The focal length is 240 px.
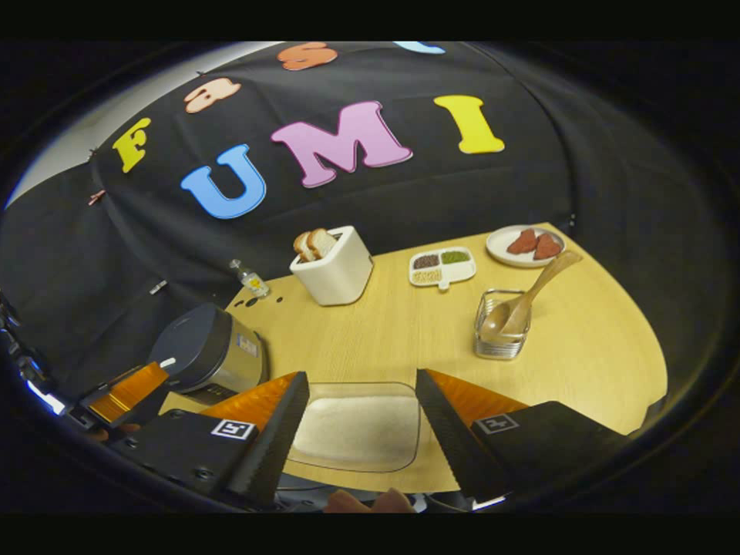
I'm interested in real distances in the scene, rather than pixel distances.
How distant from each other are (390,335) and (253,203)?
68.2 cm

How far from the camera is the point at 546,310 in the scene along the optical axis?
347 mm

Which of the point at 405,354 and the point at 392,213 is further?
the point at 392,213

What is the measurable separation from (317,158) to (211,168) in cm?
40.9

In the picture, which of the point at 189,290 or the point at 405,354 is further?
the point at 189,290

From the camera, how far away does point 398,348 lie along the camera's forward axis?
1.350 feet

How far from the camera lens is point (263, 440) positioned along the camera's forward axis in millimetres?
60

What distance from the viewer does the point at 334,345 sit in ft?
1.549

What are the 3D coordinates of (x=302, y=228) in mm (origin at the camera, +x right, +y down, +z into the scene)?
(-235, -200, 789)

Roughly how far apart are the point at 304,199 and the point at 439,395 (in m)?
0.754

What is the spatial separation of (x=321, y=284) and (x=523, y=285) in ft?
1.509

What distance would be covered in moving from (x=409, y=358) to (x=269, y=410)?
33.0 centimetres

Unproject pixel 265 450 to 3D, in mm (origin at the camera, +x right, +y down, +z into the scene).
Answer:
(-37, 71, 54)

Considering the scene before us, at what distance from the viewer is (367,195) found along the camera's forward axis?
0.694m

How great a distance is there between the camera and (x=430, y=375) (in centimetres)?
13.4

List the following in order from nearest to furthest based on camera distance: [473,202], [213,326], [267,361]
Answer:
[213,326] < [267,361] < [473,202]

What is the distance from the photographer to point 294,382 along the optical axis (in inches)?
4.86

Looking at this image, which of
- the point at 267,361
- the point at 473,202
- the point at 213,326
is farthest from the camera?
the point at 473,202

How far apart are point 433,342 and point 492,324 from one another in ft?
0.414

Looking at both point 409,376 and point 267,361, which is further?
point 267,361

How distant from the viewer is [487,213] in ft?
2.302

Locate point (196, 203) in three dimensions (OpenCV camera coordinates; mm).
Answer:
(-664, -350, 660)

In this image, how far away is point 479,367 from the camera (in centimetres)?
31.3
